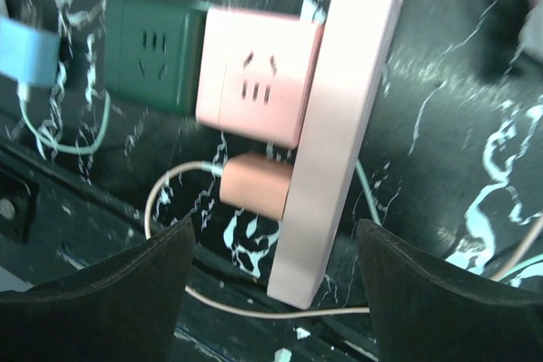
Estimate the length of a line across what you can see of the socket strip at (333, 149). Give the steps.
Real size ≈ 3.0 cm
Opposite edges: (300, 139), (356, 156)
Apparent size = √((356 − 300)² + (156 − 139)²) = 59 px
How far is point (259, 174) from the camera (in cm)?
18.5
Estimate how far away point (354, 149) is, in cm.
16.4
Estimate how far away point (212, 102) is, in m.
0.17
